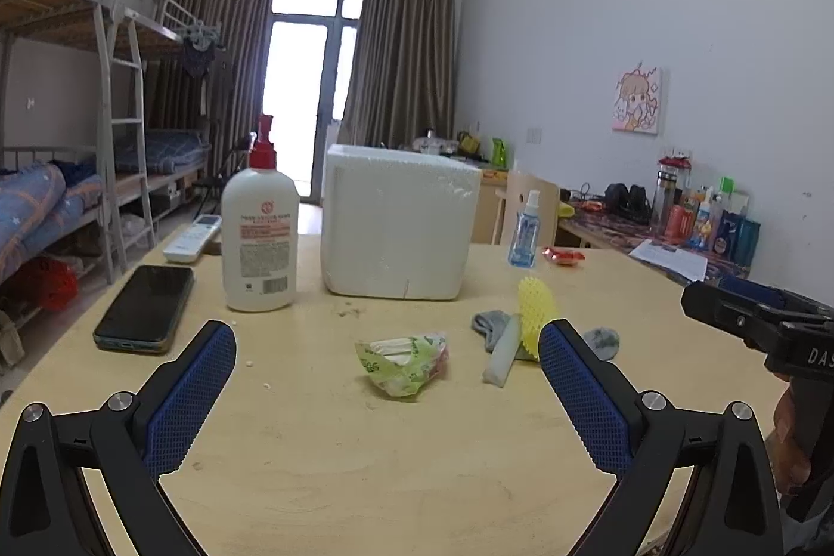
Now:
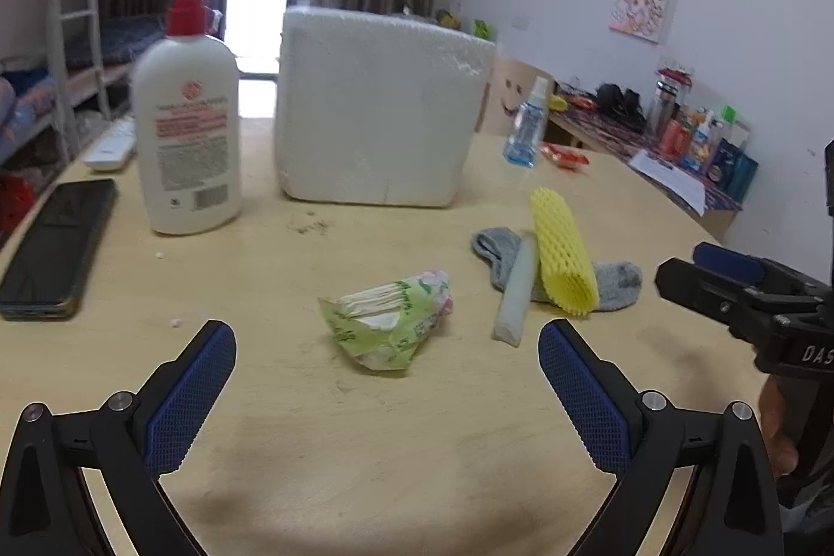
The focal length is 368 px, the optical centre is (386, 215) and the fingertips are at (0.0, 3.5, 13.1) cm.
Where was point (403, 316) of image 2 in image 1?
[413, 358]
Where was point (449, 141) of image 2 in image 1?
[449, 247]
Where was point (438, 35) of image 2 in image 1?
[438, 167]
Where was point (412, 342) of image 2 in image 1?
[419, 376]
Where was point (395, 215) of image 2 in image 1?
[412, 306]
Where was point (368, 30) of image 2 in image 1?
[387, 167]
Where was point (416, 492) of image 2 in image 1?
[420, 472]
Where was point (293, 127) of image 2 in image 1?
[336, 240]
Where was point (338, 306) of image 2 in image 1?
[368, 347]
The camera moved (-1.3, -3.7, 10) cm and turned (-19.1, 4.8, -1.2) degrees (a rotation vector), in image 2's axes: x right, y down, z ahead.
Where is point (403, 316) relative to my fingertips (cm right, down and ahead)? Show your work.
Match in image 1: (413, 358)
Lens distortion: too large to triangulate
Estimated depth ~ 19.0 cm
Right of the camera ~ 0.9 cm
Down from the camera ~ 5.4 cm
Offset = (right, down, depth) - fingertips = (0.9, 5.4, 19.0) - (0.0, 3.5, 13.1) = (0.9, 1.9, 5.9) cm
Between the fingers? no
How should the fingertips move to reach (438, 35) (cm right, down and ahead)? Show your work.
Match in image 1: (438, 167)
Lens distortion: too large to triangulate
Estimated depth ~ 25.8 cm
Right of the camera ~ 4.0 cm
Down from the camera ~ -13.9 cm
Offset = (right, down, depth) - fingertips = (4.0, -13.9, 25.8) - (0.0, 3.5, 13.1) = (4.0, -17.4, 12.7) cm
Between the fingers? no
